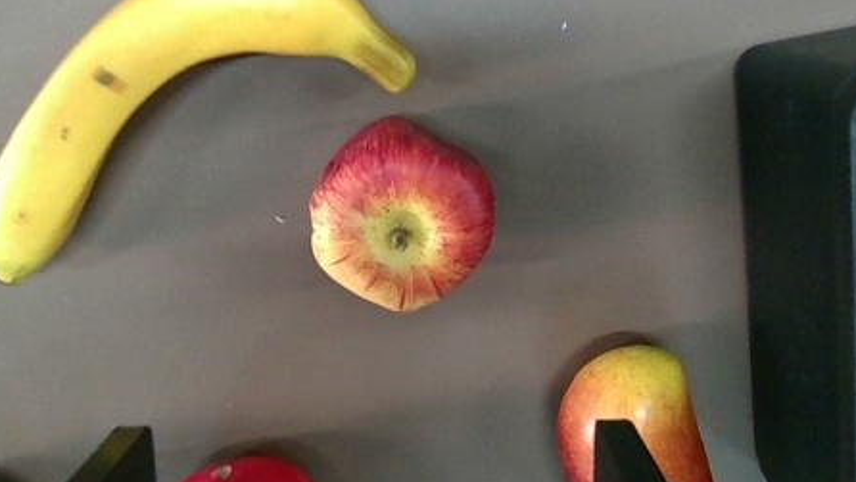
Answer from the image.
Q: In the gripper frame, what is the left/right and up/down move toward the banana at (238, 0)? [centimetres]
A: Go 5.5 centimetres left and 10.8 centimetres up.
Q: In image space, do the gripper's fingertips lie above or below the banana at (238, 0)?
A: The gripper's fingertips appear below the banana at (238, 0) in the image.
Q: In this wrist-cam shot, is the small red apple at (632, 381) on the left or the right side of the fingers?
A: Hmm, right.
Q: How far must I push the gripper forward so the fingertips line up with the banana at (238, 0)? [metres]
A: Approximately 0.105 metres.
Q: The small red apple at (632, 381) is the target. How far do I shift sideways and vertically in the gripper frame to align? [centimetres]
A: Shift 9.7 centimetres right and 4.4 centimetres down.
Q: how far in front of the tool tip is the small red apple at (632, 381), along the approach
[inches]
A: 5.7 inches along the approach axis.
